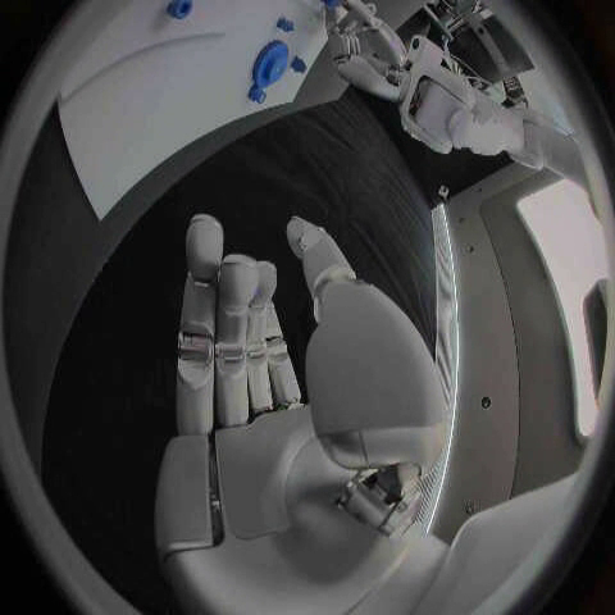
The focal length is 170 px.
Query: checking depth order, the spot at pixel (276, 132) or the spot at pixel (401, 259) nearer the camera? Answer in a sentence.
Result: It's the spot at pixel (276, 132).
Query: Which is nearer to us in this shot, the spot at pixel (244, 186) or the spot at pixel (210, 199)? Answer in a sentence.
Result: The closer one is the spot at pixel (210, 199).
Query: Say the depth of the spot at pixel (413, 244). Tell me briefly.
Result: Approximately 146 cm.
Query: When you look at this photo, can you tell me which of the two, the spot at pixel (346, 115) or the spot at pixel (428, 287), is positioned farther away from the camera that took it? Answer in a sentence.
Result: The spot at pixel (428, 287) is further away.
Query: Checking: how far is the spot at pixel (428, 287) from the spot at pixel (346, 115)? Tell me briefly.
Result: 162 cm or so.
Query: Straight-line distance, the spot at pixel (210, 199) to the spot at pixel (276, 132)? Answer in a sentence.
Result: The distance is about 52 cm.
